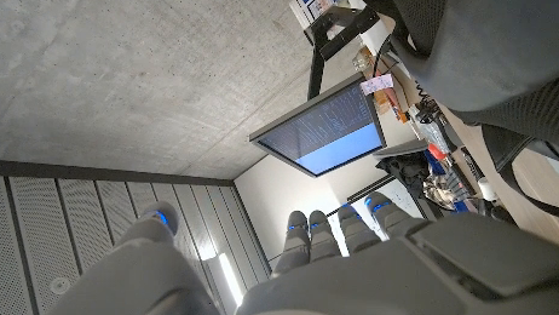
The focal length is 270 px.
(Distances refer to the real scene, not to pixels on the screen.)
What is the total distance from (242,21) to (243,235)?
1719 mm

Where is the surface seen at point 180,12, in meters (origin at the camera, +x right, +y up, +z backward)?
(-0.390, 0.515, -1.115)

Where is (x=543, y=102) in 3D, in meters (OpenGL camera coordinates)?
(0.169, 0.031, -0.183)

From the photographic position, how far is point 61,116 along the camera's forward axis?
3.954 ft

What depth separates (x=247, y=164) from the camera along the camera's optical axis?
8.741 ft

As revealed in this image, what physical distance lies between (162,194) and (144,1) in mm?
1240

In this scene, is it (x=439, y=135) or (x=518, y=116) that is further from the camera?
(x=439, y=135)

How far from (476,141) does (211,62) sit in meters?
1.202

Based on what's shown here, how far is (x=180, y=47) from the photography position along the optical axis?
1237 millimetres

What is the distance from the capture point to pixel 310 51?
66.72 inches

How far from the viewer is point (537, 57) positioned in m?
0.096

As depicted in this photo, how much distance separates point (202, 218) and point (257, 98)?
99.1 cm

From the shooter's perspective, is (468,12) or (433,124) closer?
(468,12)

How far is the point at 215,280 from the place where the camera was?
1.857 metres

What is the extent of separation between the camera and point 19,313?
38.16 inches

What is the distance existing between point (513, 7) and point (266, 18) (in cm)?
137.9

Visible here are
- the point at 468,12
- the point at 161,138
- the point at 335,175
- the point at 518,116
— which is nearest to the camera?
the point at 468,12

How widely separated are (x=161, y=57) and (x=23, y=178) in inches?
34.38

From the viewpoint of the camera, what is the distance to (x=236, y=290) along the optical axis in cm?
179.4

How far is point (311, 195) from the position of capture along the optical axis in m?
2.470

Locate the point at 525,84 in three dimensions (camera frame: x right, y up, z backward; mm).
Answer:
(103, 27, -120)

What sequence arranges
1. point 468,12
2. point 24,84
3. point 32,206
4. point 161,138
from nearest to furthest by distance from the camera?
1. point 468,12
2. point 24,84
3. point 32,206
4. point 161,138

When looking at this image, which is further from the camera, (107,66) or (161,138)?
(161,138)
